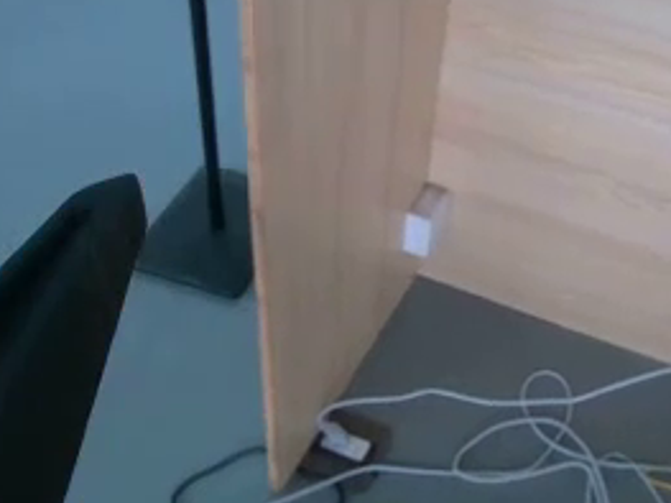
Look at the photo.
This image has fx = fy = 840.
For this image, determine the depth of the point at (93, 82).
1.86 m
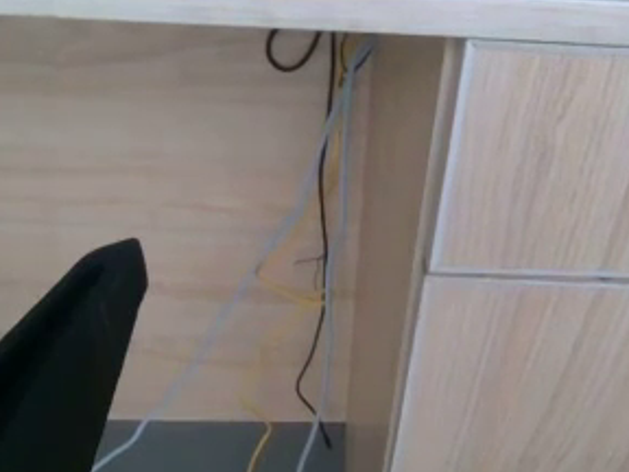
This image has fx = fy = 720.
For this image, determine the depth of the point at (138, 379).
1.22 m
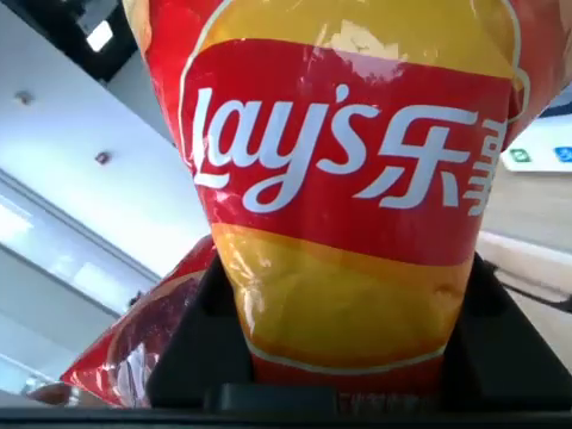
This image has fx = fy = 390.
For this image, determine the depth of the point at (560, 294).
0.34 m
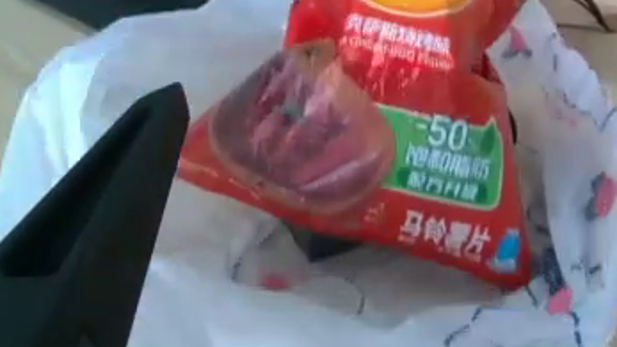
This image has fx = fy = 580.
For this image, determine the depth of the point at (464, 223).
0.22 m
